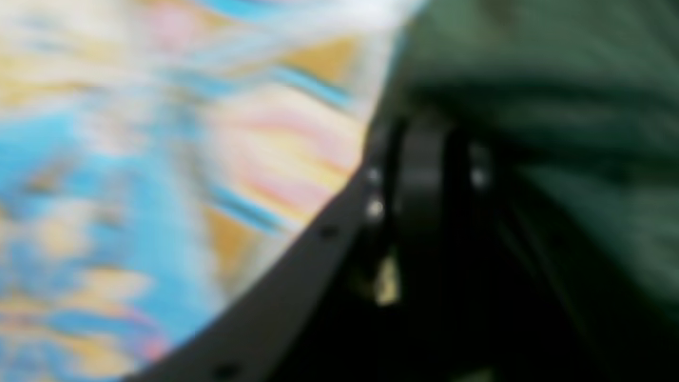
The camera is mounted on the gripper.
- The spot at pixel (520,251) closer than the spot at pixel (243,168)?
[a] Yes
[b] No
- [a]
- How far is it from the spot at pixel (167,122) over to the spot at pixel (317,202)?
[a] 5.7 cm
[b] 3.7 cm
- [b]
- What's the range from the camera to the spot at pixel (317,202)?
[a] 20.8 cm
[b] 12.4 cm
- [b]
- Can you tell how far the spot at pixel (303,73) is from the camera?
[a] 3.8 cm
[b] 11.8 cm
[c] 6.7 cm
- [b]
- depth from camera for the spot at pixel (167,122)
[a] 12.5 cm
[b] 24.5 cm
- [a]
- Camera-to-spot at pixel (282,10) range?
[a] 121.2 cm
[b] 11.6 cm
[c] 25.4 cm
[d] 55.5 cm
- [b]
